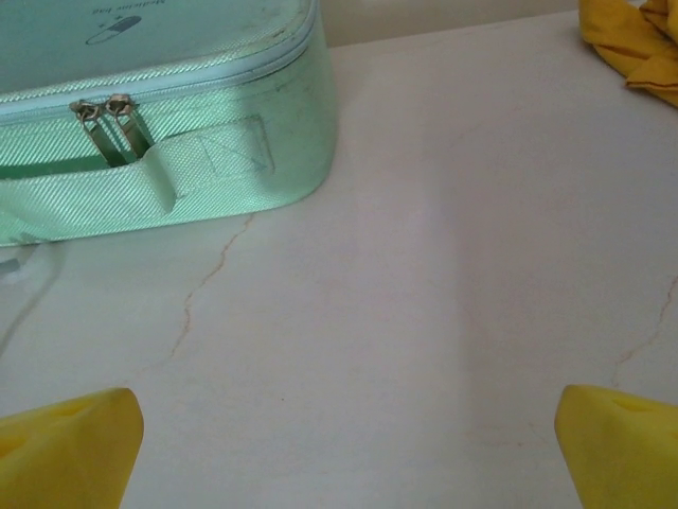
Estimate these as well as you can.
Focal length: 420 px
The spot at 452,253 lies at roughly 202 millimeters from the camera.
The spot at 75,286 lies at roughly 227 millimeters from the camera.
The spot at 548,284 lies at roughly 183 millimeters from the camera.
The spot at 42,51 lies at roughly 236 millimeters from the camera.
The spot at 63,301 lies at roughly 222 millimeters from the camera.
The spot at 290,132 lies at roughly 214 millimeters from the camera.
